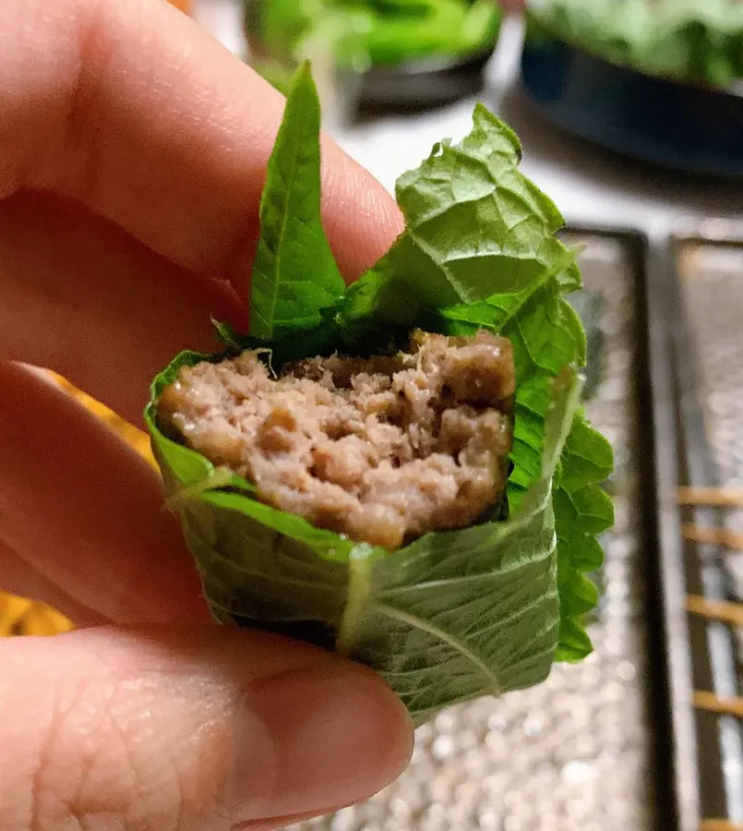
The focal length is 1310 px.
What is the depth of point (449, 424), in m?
0.121
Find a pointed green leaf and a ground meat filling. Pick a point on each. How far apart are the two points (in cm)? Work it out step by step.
Pointed green leaf: at (293, 226), depth ≈ 12.7 cm
Ground meat filling: at (361, 434), depth ≈ 12.3 cm
Difference across the image ≈ 2.1 cm
Depth difference = 12.7 - 12.3 = 0.4 cm
Total distance = √(difference across the image² + depth difference²) = √(2.1² + 0.4²) = 2.1 cm
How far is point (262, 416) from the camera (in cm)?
12.1
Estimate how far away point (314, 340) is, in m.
0.133
